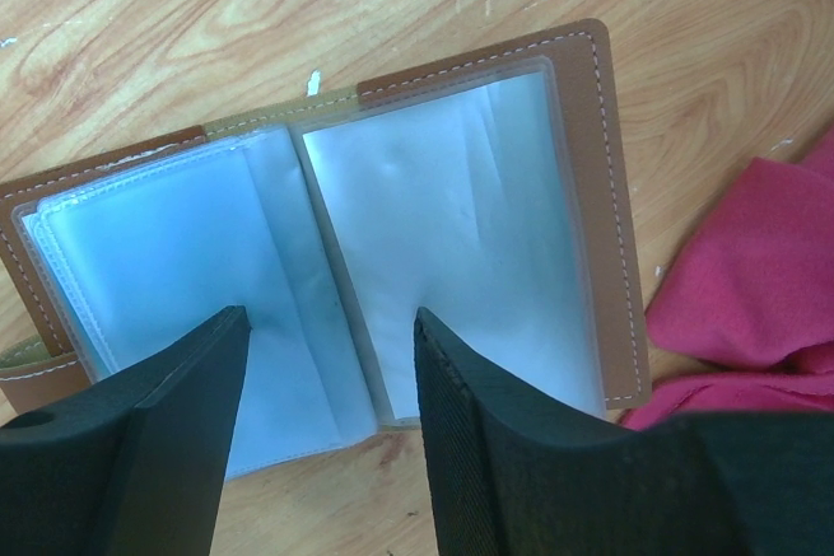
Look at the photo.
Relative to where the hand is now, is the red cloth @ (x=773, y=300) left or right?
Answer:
From what I can see, right.
